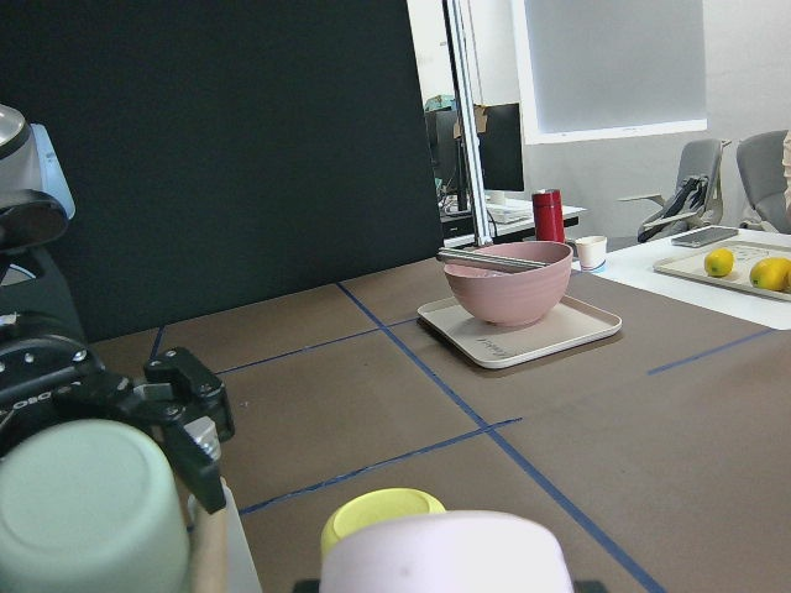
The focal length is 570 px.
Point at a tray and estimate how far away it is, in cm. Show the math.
Pixel: (572, 324)
Edges: (443, 333), (618, 329)
Span in pixels = √((618 - 443)² + (333 - 329)²) = 175 px
Real span ≈ 25.6 cm
Depth = focal length · real span / span in pixels = 570 · 25.6 / 175 = 83.4 cm
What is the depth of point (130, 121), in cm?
117.3
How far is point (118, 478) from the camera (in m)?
0.193
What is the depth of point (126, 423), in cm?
23.4
